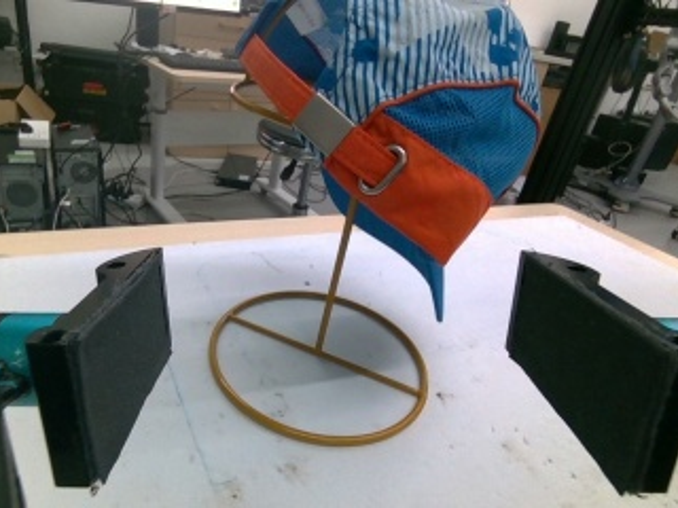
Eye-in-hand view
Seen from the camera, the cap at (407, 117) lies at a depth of 24.5 cm.
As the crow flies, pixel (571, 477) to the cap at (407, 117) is 23.8 cm.
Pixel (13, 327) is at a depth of 7.1 cm.
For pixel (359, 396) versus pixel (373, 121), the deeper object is pixel (359, 396).
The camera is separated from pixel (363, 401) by 31.0 cm.
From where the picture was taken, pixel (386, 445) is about 28.2 cm away.
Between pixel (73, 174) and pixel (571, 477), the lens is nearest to pixel (571, 477).
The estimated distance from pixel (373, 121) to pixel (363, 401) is 18.1 cm.
